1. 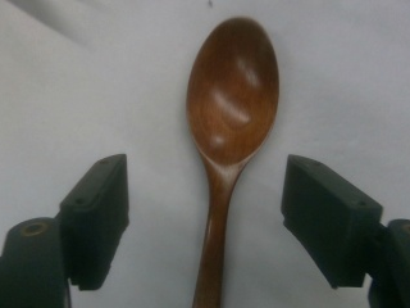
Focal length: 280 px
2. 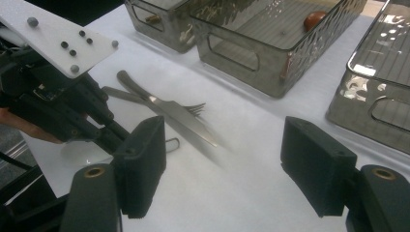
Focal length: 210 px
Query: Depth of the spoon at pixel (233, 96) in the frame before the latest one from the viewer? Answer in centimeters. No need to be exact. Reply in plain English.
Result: Estimated at 13cm.
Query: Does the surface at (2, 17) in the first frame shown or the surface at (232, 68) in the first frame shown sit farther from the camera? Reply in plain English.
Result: Farther: the surface at (2, 17) in the first frame shown
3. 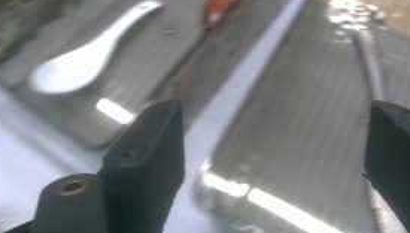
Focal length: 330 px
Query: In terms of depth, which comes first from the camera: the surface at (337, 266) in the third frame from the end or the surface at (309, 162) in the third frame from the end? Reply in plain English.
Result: The surface at (337, 266) in the third frame from the end is closest.
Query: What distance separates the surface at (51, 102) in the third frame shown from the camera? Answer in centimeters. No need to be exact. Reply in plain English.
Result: Close to 29cm.
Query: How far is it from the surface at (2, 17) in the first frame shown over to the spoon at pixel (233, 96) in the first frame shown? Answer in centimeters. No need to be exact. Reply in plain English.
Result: Roughly 14cm.
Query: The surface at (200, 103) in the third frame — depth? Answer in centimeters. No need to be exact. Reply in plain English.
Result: The camera is 26cm from the surface at (200, 103) in the third frame.
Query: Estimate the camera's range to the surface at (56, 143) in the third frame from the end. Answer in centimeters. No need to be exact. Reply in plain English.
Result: Somewhere near 14cm.
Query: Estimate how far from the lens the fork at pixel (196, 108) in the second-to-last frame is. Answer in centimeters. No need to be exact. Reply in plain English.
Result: 28cm from the camera.
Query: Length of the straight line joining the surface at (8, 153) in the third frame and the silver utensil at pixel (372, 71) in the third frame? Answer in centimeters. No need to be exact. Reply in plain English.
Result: It's about 31cm.
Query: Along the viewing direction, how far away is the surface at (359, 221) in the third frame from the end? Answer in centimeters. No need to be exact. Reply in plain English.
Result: I'd say 7cm.
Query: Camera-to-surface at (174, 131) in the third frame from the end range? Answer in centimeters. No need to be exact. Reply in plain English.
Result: Looks like 14cm.
